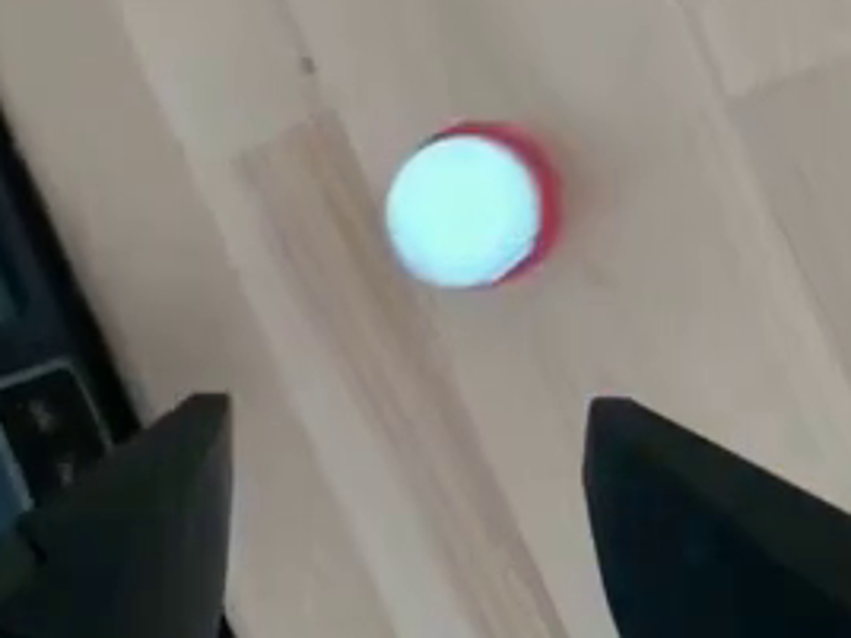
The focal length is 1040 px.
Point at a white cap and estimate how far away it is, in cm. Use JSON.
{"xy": [465, 211], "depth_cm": 18.5}
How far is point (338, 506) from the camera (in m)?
0.304
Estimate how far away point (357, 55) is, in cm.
28.9
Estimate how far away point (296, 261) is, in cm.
30.0
